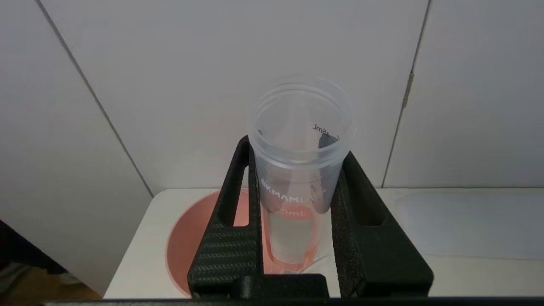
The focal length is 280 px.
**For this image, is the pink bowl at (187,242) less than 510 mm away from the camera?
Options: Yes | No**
Yes

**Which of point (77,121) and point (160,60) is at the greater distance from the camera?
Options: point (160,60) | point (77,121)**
point (77,121)

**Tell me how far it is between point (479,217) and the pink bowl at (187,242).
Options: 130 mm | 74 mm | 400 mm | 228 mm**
400 mm

